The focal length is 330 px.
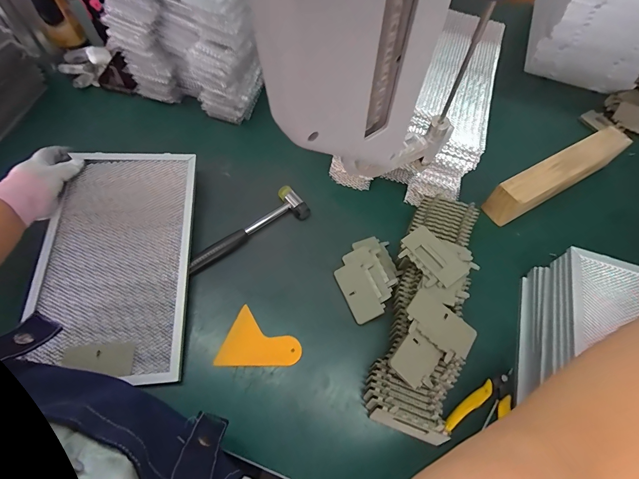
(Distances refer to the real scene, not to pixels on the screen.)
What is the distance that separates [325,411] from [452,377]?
0.525ft

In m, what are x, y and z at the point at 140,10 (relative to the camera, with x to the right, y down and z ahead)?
(-0.265, -0.339, 0.489)

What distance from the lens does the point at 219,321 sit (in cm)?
45.0

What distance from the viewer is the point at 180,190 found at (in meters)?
0.511

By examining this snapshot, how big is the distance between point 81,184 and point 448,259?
54.6 cm

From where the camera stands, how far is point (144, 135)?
2.032ft

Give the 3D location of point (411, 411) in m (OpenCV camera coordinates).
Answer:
(0.102, 0.192, 0.368)

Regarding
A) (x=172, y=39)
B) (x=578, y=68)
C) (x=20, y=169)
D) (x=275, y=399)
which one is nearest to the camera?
(x=275, y=399)

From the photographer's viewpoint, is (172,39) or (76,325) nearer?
(76,325)

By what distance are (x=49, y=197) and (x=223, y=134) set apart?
0.287m

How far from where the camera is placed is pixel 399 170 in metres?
0.576

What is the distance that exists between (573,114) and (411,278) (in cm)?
55.5

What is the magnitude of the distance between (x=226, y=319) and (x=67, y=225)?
0.904ft

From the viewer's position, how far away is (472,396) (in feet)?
1.348

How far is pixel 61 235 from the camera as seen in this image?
0.476m

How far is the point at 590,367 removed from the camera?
26.6 cm

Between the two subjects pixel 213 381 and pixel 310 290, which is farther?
pixel 310 290

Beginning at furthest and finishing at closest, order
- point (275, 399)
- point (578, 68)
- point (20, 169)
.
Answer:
point (578, 68)
point (20, 169)
point (275, 399)

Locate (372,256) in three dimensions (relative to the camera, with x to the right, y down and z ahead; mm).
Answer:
(79, 26, 491)

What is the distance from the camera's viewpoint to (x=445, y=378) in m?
0.388

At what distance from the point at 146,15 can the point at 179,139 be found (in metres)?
0.193

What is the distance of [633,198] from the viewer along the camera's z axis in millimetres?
568

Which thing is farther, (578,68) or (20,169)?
(578,68)
